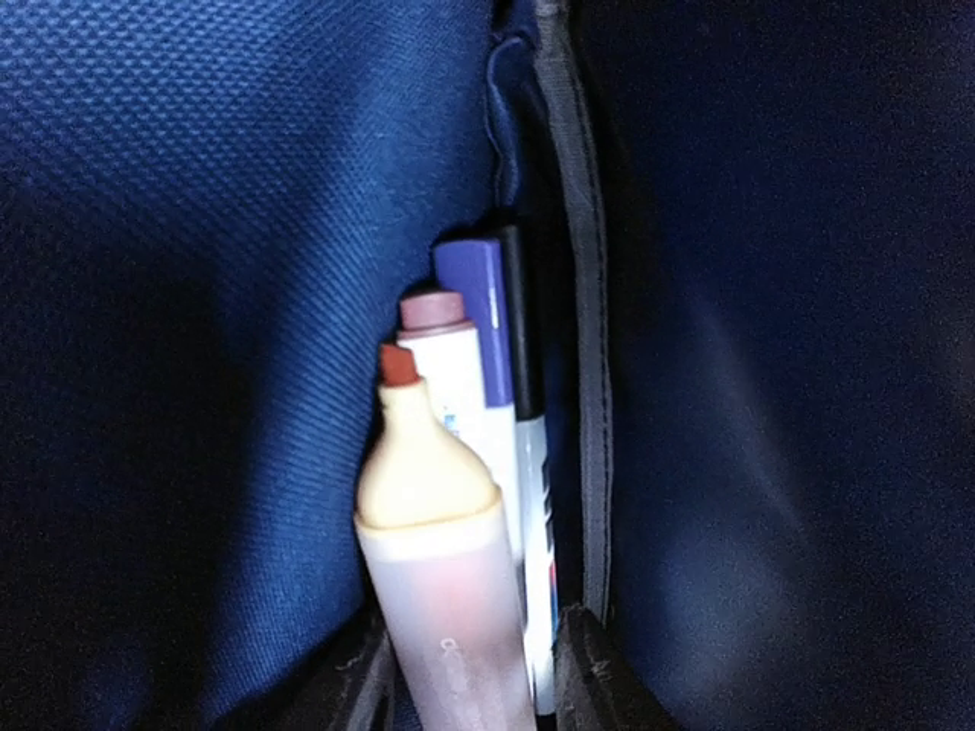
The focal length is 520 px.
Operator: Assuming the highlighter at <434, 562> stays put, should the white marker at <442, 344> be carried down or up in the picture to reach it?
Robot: Down.
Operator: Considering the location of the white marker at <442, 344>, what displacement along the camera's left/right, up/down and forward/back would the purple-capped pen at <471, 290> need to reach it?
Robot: Left by 0.4 cm, then down by 0.8 cm, then back by 0.5 cm.
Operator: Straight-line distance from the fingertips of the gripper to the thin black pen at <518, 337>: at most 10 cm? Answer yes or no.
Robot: Yes.
